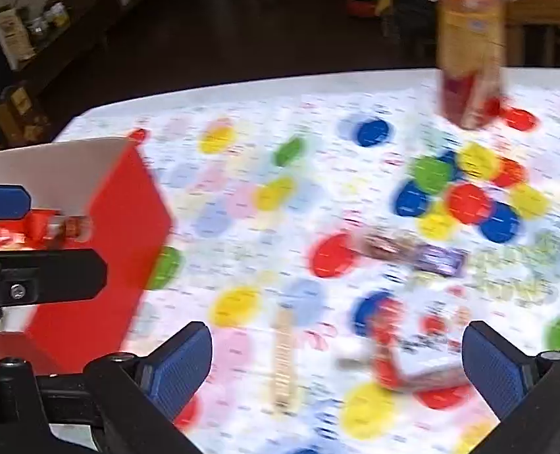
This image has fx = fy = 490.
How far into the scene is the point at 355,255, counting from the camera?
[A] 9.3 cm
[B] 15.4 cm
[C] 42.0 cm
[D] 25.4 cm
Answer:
[C]
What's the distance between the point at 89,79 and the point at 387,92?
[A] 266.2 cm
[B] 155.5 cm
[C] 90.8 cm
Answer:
[A]
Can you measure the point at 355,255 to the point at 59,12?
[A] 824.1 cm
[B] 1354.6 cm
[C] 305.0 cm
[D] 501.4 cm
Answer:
[C]
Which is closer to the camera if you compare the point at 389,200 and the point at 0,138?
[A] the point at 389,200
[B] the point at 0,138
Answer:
[A]
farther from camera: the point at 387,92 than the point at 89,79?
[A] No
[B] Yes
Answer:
[A]
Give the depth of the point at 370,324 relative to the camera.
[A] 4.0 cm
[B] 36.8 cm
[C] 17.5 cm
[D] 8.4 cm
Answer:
[B]
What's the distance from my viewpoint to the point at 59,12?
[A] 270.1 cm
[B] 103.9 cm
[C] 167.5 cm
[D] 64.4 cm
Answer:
[A]
